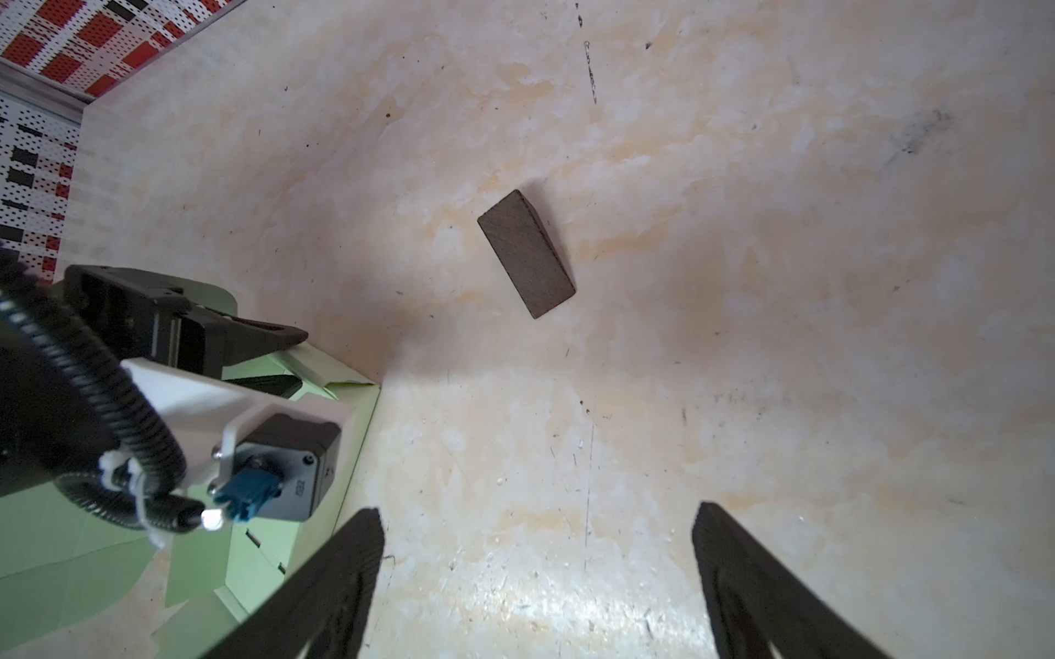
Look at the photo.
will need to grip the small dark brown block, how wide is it 30mm.
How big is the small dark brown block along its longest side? 64mm.
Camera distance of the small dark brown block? 211mm.
